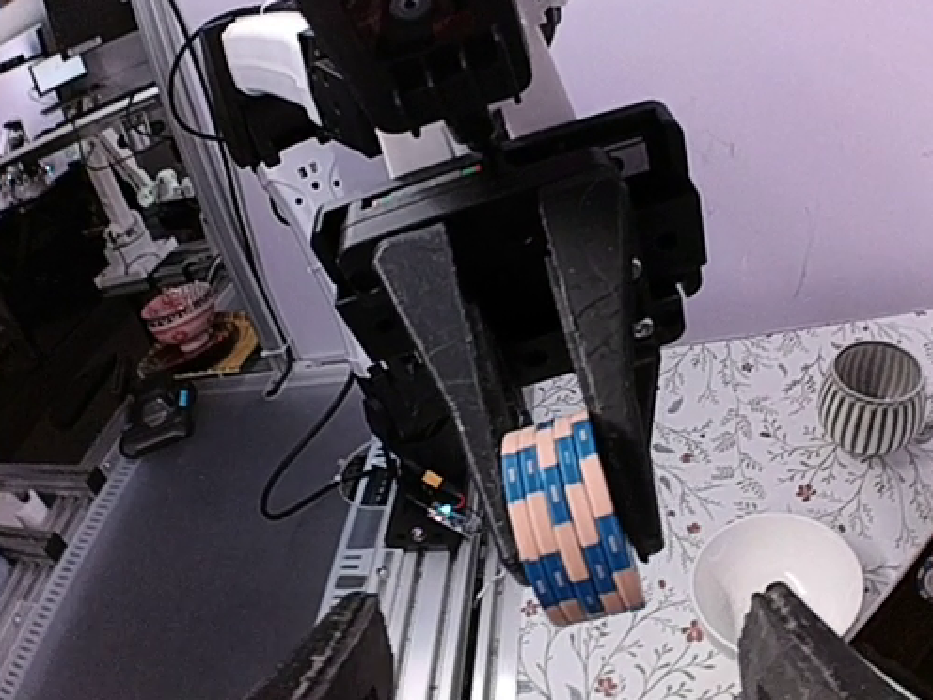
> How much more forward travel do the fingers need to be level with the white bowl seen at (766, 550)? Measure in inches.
about 9.6 in
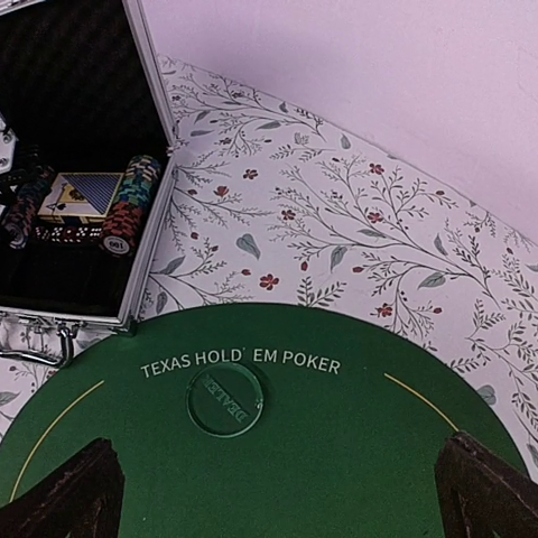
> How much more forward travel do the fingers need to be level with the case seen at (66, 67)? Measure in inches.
about 11.6 in
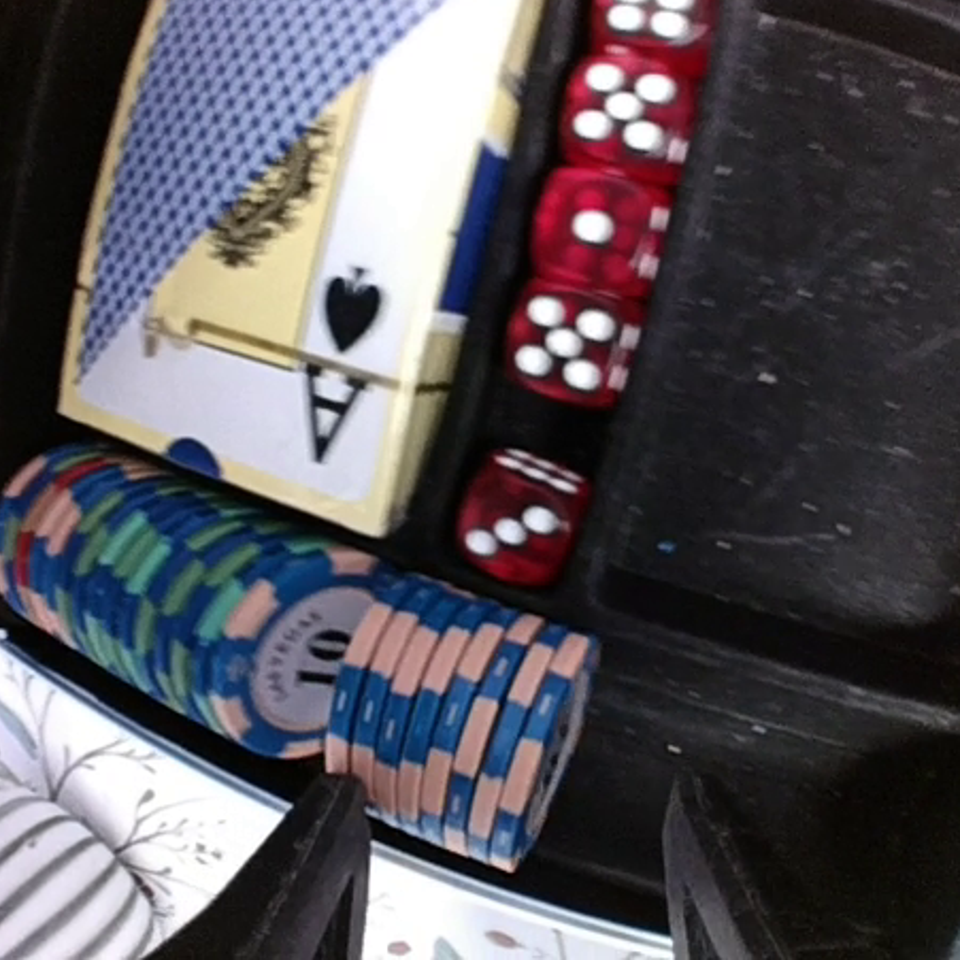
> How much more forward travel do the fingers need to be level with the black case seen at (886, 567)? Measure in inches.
about 1.0 in
